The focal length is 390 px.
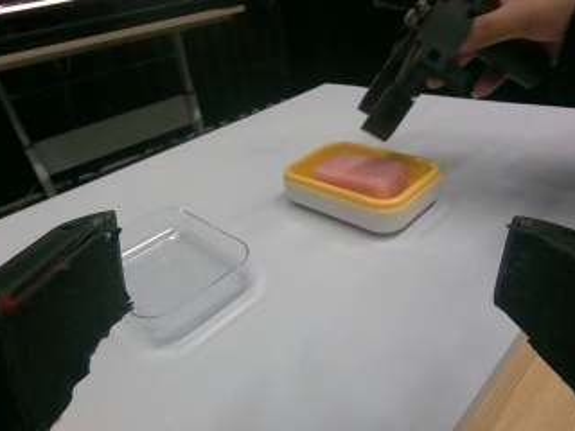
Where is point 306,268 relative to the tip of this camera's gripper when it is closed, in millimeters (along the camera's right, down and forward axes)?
(9, 34, 197)

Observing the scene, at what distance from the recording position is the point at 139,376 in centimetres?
24.2

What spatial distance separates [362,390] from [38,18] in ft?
6.339

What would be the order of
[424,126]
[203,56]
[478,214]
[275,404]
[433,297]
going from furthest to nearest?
[203,56] → [424,126] → [478,214] → [433,297] → [275,404]

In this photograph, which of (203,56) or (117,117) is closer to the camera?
(117,117)

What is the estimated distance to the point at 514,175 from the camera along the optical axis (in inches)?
15.43

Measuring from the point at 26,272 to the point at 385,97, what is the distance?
286 millimetres

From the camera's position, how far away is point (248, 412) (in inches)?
8.40

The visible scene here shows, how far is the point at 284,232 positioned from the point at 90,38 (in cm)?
118.0

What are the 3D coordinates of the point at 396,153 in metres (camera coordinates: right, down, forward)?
(0.105, -0.060, 0.381)

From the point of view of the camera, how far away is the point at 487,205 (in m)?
0.352

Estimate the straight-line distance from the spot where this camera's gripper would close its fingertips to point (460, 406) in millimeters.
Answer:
152

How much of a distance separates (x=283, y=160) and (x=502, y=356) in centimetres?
33.3

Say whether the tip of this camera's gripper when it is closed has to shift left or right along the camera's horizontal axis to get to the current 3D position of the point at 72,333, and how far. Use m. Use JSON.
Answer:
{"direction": "left", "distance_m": 0.045}

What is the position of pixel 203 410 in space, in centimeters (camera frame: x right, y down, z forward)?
(-4.7, 11.0, 21.7)

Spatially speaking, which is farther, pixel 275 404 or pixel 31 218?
pixel 31 218

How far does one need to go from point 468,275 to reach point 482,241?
45 mm

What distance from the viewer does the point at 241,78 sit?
2.156 metres

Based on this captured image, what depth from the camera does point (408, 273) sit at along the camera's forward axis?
29.1cm

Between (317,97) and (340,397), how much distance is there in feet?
1.930

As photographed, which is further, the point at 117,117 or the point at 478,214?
the point at 117,117

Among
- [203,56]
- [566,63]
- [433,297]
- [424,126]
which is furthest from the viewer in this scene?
[203,56]

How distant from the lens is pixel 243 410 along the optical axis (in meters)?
0.215

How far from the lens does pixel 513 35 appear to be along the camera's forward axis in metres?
0.285

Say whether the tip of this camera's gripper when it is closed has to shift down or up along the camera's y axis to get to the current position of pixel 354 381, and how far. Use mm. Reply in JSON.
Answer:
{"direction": "down", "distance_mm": 87}

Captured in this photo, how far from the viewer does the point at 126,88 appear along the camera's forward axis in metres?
1.871

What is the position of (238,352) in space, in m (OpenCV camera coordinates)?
(-0.032, 0.088, 0.249)
